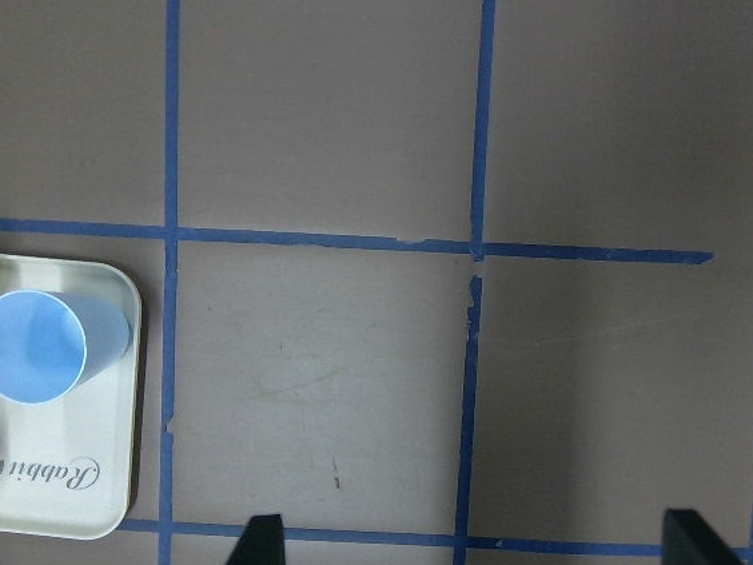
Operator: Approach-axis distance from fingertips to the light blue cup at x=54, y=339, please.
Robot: 12.4in along the approach axis.
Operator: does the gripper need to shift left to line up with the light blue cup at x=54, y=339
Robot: yes
